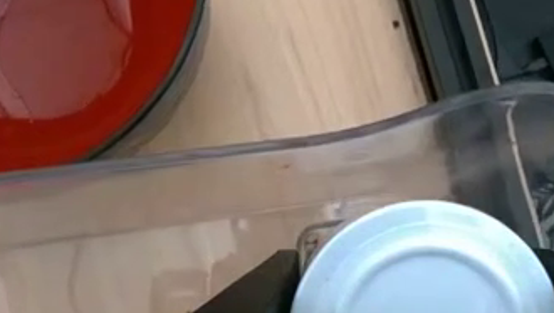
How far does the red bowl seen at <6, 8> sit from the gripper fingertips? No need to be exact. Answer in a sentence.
The separation between the fingertips and the red bowl seen at <6, 8> measures 141 millimetres.
